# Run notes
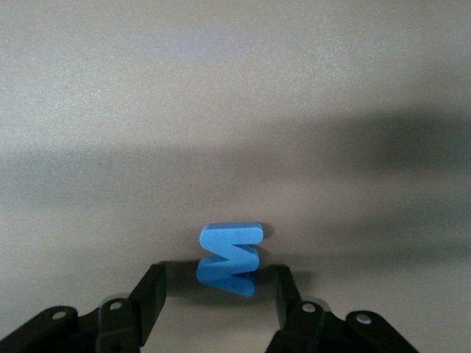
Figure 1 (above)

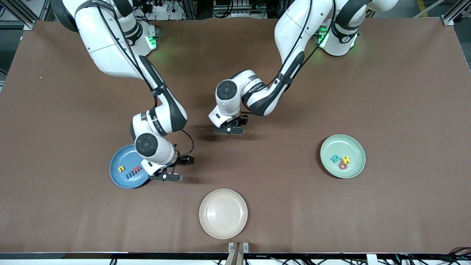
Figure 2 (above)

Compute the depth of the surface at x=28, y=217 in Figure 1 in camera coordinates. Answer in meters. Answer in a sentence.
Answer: The surface at x=28, y=217 in Figure 1 appears at a camera distance of 0.150 metres.
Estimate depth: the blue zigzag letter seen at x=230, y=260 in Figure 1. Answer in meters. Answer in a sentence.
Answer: The distance from the camera to the blue zigzag letter seen at x=230, y=260 in Figure 1 comes out to 0.144 metres.
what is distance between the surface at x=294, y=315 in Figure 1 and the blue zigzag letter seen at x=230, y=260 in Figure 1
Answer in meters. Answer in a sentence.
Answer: The Euclidean distance from the surface at x=294, y=315 in Figure 1 to the blue zigzag letter seen at x=230, y=260 in Figure 1 measures 0.046 metres.
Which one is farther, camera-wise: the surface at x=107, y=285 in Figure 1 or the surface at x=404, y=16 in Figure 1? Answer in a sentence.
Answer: Given the surface at x=107, y=285 in Figure 1 and the surface at x=404, y=16 in Figure 1, the farther one from the lens is the surface at x=107, y=285 in Figure 1.
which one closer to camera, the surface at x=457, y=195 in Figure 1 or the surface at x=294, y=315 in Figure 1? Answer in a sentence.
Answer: From the camera's viewpoint, the closer of the surface at x=457, y=195 in Figure 1 and the surface at x=294, y=315 in Figure 1 is the surface at x=294, y=315 in Figure 1.
